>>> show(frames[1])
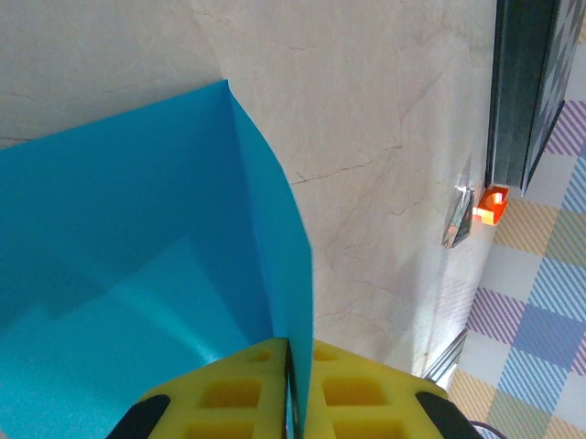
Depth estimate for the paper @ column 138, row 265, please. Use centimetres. 10.6 cm
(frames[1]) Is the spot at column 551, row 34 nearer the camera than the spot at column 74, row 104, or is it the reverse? the spot at column 74, row 104
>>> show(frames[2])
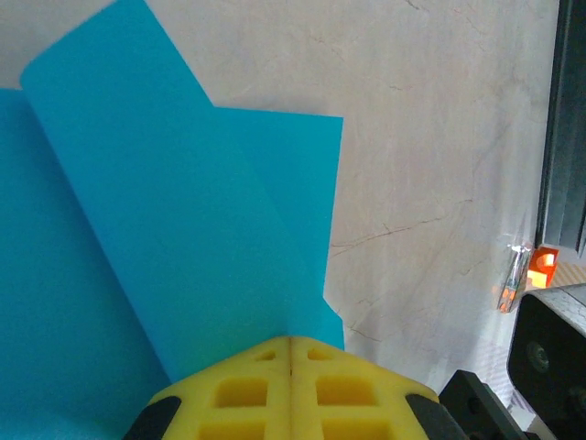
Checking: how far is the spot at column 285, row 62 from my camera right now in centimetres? 8.5 cm
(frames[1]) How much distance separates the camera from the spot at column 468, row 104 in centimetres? 31.1 cm
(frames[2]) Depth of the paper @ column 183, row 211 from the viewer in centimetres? 6.7 cm
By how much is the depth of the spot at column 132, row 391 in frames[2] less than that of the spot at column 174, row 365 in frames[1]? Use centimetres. 5.8 cm
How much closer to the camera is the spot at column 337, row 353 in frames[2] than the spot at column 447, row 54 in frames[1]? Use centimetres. 16.6 cm
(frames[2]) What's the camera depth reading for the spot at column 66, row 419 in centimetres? 6.3 cm
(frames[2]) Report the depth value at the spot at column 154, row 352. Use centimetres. 7.2 cm
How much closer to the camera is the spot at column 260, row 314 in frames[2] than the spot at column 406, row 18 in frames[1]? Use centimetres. 10.7 cm
